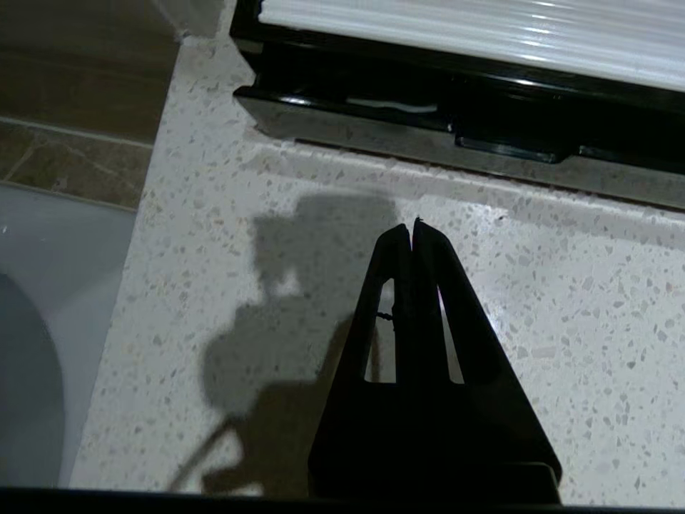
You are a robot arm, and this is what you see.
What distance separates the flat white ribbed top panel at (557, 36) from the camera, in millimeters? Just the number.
153
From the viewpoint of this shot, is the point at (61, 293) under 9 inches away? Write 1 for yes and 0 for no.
0
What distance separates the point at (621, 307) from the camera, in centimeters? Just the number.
20.6
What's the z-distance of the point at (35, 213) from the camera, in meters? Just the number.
0.522
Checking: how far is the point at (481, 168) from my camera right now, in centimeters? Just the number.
20.8
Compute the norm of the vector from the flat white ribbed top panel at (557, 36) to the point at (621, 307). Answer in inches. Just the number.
4.9
